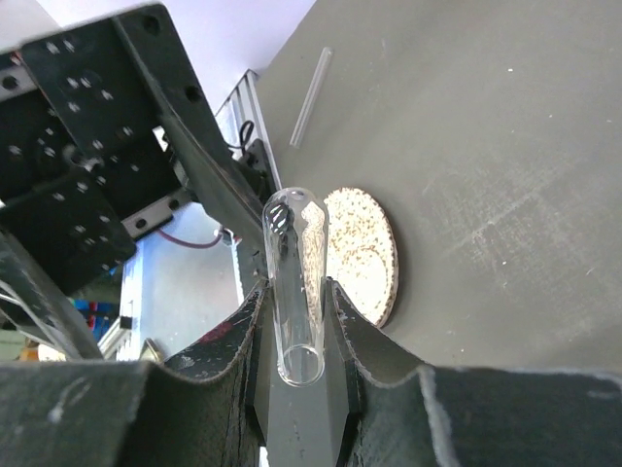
What's the depth to the spot at [178, 235] in centimetres?
Answer: 77.5 cm
Which is nearest the camera out of the spot at [599, 224] and the spot at [481, 288]?
Answer: The spot at [599, 224]
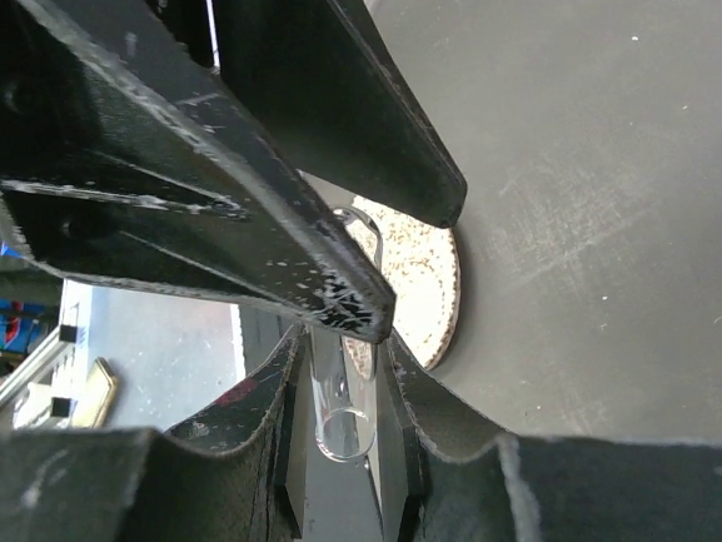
What's the depth to the spot at [438, 24] in centimetres?
Answer: 43.1 cm
Which is nearest the camera out of the spot at [90, 264] and the spot at [506, 207]?
Answer: The spot at [90, 264]
